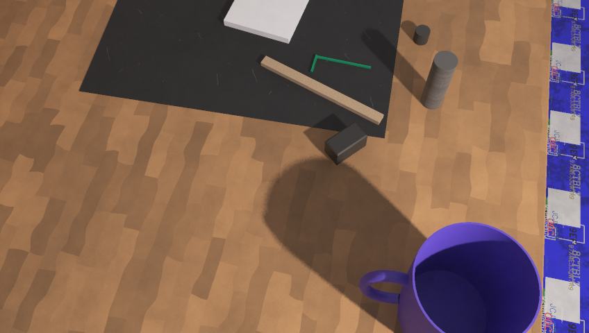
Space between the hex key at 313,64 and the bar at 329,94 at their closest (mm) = 10
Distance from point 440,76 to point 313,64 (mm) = 158
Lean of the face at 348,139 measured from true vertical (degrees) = 90
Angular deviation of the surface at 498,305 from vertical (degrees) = 4
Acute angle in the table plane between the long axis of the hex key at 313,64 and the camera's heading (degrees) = 72
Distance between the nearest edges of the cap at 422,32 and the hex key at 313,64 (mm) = 66
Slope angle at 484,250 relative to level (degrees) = 88
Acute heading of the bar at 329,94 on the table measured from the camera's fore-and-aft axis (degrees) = 55
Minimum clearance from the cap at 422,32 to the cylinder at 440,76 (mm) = 67
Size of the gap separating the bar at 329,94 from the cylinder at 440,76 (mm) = 49
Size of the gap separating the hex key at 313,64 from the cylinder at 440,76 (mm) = 69
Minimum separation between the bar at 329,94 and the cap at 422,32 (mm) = 114
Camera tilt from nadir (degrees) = 26
